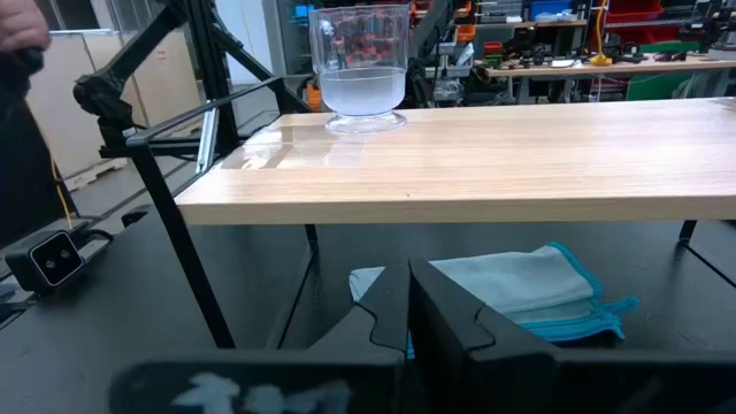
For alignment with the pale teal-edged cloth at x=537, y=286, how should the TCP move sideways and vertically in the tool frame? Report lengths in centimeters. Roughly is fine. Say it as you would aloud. Fourteen centimetres right and twelve centimetres down.
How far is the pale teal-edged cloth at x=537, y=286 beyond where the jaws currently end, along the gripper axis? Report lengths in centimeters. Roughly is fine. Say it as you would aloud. Eighteen centimetres.
